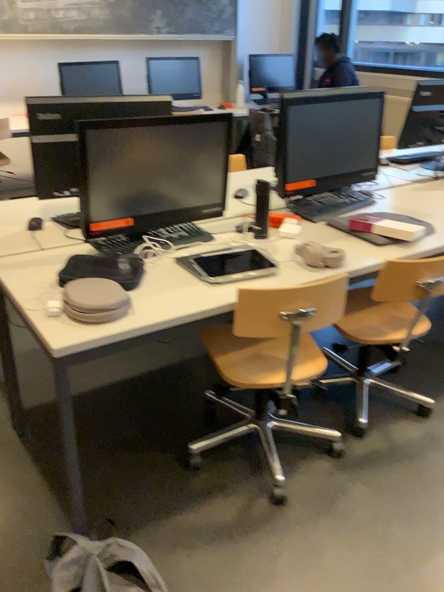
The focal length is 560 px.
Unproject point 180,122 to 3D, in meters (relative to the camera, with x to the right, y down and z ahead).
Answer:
(-0.15, -0.61, 2.01)

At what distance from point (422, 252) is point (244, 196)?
2.76 ft

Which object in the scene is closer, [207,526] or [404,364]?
[207,526]

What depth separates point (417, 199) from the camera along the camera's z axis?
8.93ft

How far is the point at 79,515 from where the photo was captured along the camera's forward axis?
167 centimetres

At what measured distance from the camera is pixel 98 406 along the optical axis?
7.80 ft

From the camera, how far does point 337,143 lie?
2.51 m

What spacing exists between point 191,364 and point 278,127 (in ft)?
3.70

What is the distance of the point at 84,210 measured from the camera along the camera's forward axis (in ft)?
6.29

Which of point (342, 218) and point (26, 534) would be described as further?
point (342, 218)

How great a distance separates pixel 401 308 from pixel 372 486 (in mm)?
718

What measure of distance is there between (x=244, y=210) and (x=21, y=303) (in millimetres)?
1145

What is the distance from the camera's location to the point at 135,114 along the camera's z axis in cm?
212

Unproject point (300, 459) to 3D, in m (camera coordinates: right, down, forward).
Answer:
(0.30, 0.62, 2.12)

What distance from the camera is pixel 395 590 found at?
1.61 meters

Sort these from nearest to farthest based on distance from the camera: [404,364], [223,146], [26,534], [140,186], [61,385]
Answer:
[61,385], [26,534], [140,186], [223,146], [404,364]

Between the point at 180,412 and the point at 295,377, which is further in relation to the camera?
the point at 180,412

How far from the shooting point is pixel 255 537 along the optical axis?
70.0 inches

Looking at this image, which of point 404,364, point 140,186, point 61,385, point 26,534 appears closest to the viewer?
point 61,385

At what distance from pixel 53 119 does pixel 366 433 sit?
172 centimetres

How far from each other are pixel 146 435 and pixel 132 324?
824 mm

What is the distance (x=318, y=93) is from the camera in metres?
2.40

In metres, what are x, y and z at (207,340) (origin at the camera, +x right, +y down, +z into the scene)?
(-0.05, 0.16, 2.08)
